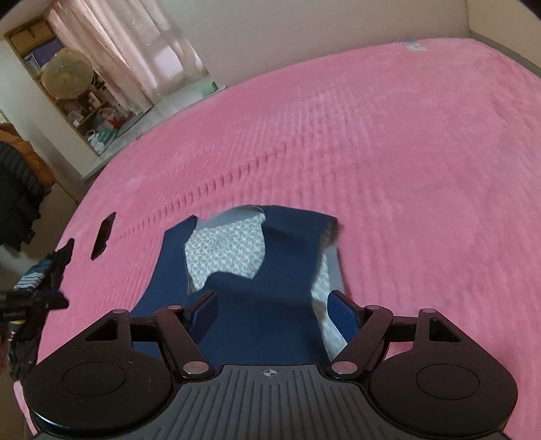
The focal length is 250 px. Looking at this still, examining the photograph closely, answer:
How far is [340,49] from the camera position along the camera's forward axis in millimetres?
808

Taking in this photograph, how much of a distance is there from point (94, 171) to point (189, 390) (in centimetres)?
218.7

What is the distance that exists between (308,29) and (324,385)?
112.5 centimetres

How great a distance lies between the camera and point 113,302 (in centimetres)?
42.2

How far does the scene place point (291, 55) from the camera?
0.867 metres

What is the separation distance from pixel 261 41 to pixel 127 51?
1.539 m

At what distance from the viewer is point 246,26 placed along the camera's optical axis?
0.774 m

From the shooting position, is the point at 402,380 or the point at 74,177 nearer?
the point at 402,380

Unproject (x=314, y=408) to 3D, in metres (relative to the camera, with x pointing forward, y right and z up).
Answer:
(0.044, 0.010, -0.037)

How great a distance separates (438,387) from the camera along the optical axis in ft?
0.140

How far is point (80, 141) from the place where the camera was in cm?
164.0

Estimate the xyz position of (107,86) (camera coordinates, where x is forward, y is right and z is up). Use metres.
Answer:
(1.609, -1.402, 1.310)

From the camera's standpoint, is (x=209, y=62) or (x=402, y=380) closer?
(x=402, y=380)

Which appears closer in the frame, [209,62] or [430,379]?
[430,379]

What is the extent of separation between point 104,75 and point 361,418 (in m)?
2.510

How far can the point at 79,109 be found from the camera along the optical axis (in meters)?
1.648

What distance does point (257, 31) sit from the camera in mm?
788
